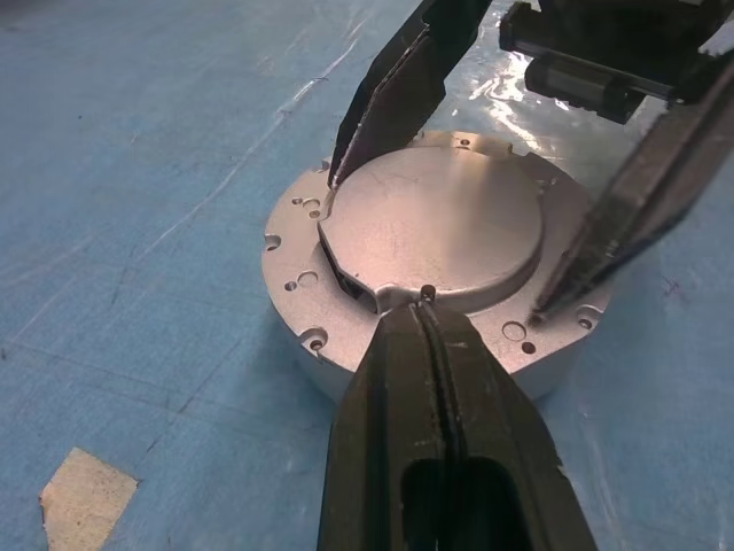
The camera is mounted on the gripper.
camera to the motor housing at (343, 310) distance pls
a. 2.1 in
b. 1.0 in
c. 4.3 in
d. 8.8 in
c.
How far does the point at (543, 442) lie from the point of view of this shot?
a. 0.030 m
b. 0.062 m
b.
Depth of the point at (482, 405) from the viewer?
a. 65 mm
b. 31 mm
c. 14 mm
a.
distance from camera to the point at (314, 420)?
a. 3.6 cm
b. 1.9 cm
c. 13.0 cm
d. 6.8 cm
c.
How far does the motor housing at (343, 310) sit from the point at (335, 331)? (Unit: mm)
6 mm
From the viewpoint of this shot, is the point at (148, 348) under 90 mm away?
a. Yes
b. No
b.
